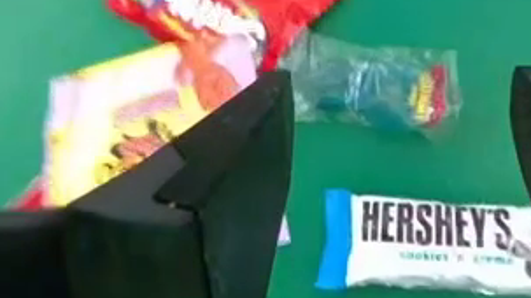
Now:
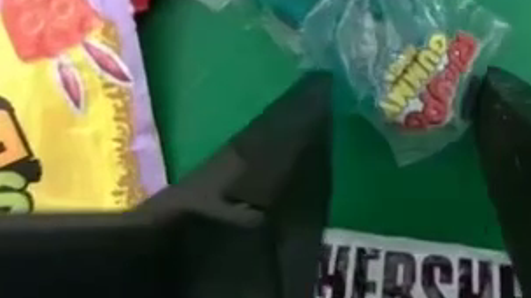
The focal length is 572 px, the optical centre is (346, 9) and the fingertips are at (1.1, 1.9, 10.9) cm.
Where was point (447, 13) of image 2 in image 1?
[422, 61]
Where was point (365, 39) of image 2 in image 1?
[391, 95]
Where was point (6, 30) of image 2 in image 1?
[196, 95]
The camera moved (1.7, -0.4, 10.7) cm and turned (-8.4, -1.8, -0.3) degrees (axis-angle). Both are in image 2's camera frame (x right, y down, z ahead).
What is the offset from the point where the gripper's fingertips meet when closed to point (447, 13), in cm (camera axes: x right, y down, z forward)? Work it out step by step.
Match in image 1: (422, 61)
Lens distortion: too large to triangulate
Depth by eye ≈ 10.9 cm
Right of the camera = (x - centre x) · depth / focal length = (447 - 346) · 10.9 / 572 = 1.9 cm
Down from the camera = (y - centre y) · depth / focal length = (13 - 9) · 10.9 / 572 = 0.1 cm
From the fingertips = (right, down, depth) - fingertips = (1.9, 0.1, 10.9) - (1.1, 1.9, 10.9) = (0.8, -1.8, 0.0) cm
Between the fingers? maybe
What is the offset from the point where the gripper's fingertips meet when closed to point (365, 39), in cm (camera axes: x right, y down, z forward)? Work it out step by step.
Match in image 1: (391, 95)
Lens distortion: too large to triangulate
Depth by eye ≈ 10.6 cm
Right of the camera = (x - centre x) · depth / focal length = (365 - 346) · 10.6 / 572 = 0.4 cm
Down from the camera = (y - centre y) · depth / focal length = (39 - 9) · 10.6 / 572 = 0.6 cm
From the fingertips = (right, down, depth) - fingertips = (0.4, 0.6, 10.6) - (1.1, 1.9, 10.9) = (-0.7, -1.3, -0.3) cm
Between the fingers? maybe
